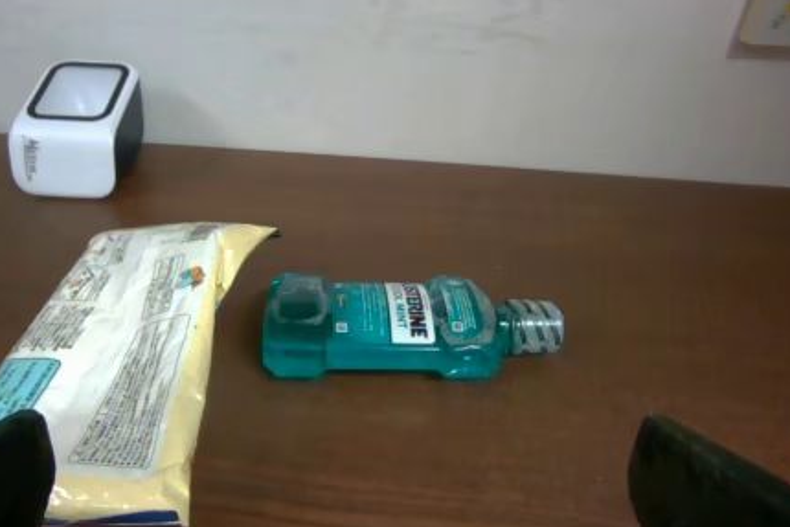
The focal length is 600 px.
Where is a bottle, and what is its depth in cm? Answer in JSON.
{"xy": [427, 327], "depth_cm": 33.3}
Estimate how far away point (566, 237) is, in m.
0.502
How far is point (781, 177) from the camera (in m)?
0.612
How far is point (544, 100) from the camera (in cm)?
59.0
